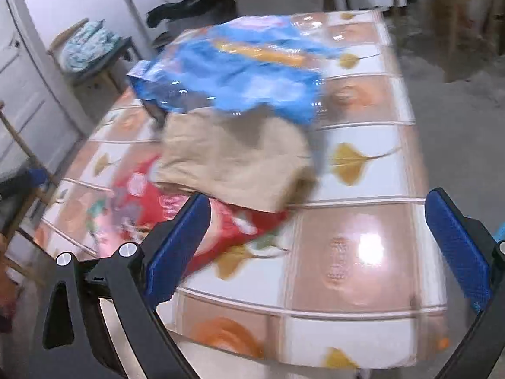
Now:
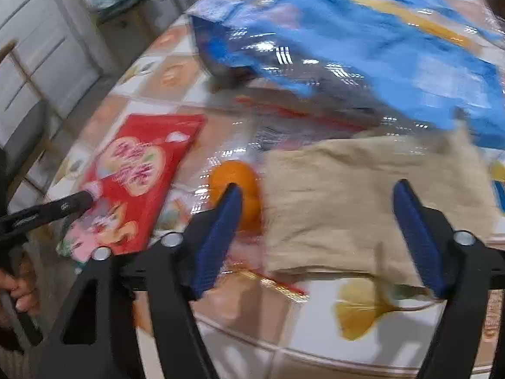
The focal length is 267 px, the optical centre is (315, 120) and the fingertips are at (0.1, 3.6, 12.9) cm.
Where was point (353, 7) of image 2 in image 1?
[217, 53]
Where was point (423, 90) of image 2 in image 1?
[247, 98]
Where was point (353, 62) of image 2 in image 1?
[209, 90]
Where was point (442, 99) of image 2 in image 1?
[256, 100]
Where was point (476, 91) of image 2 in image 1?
[290, 92]
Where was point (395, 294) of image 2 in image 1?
[252, 245]
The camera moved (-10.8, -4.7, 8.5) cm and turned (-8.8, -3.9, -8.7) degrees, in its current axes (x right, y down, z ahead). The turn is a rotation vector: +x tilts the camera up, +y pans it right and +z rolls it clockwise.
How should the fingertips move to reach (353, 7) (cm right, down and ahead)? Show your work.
Same point in image 1: (217, 53)
Lens distortion: too large to triangulate
Estimated depth: about 18.8 cm
Right of the camera: about 2.8 cm
Down from the camera: about -8.5 cm
Offset = (right, down, depth) - fingertips = (2.8, -8.5, 18.8) - (0.1, 3.6, 12.9) = (2.7, -12.1, 5.9) cm
Is that point where the fingertips would close? no
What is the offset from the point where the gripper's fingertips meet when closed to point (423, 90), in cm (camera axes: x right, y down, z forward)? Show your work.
Same point in image 1: (247, 98)
Lens distortion: small
With the camera's turn undone = (247, 98) rotated by (8.8, 3.9, 8.7) degrees = (272, 48)
Disparity in x = 272 - 423 = -151 px
Pixels from centre = 272 - 315 = -43 px
Depth = (focal length * move right - pixels from centre * move ahead) / disparity = (267 * (-10.8) - (-43) * 8.5) / (-151) = (-2883.6 - (-365.5)) / (-151) = -2518.1 / (-151) = 16.7 cm
Right of the camera: about 7.1 cm
Down from the camera: about -2.0 cm
Offset = (right, down, depth) - fingertips = (7.1, -2.0, 16.7) - (0.1, 3.6, 12.9) = (7.0, -5.6, 3.8) cm
Is that point where the fingertips would close? no
